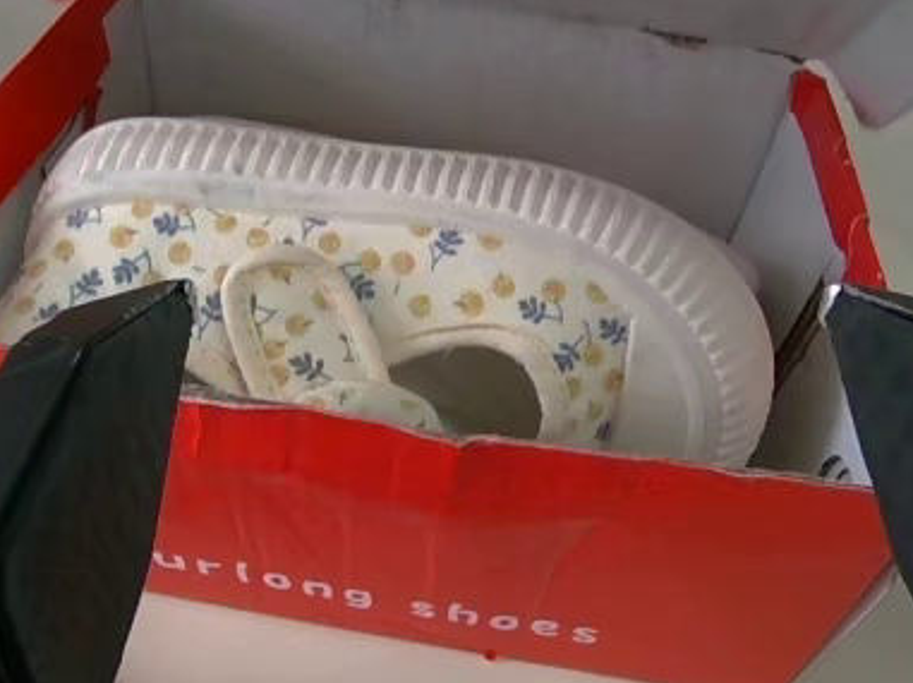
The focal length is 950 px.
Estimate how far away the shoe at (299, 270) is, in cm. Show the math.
Actual size ≈ 16.1 cm
Edge pixels: (28, 234), (764, 334)
Size in pixels = sqrt((764 - 28)^2 + (334 - 234)^2) = 743 px
Distance from the camera = focal length * actual size / size in pixels = 950 * 16.1 / 743 = 20.6 cm
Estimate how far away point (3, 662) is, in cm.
6.1
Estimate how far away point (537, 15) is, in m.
0.241
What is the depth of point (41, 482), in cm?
6.5
